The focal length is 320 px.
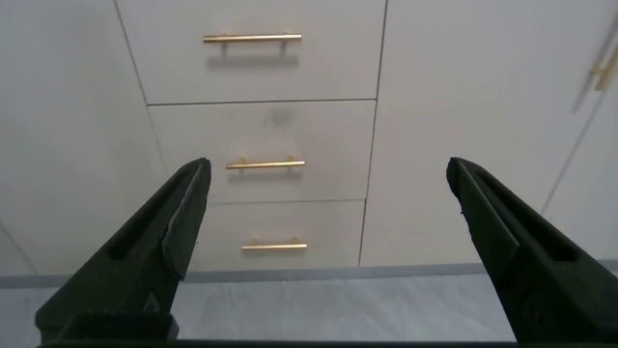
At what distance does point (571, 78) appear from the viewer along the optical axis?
535 mm

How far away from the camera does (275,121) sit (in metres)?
0.56

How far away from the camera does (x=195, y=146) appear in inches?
22.80

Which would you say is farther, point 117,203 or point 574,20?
point 117,203

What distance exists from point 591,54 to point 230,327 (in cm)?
90.4

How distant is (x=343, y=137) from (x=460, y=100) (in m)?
0.21

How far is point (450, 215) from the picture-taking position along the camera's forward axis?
0.74 metres

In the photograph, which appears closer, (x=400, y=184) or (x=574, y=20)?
(x=574, y=20)

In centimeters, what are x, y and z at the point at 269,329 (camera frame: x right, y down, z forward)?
(-9.3, 38.6, 77.5)

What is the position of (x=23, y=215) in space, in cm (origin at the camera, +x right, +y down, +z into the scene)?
(-61.0, 9.1, 67.2)

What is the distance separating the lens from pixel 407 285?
2.794ft

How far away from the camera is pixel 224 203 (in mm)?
669

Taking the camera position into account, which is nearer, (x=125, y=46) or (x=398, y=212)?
(x=125, y=46)

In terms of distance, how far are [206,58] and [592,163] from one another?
2.541 feet

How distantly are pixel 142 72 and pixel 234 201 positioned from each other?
0.30 metres

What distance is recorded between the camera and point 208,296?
821mm

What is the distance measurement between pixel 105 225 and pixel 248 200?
330mm

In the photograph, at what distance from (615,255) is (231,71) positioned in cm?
107.1

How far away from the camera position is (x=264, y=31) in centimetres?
47.2

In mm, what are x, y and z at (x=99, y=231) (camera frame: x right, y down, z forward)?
(-470, 133, 709)

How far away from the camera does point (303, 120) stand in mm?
562
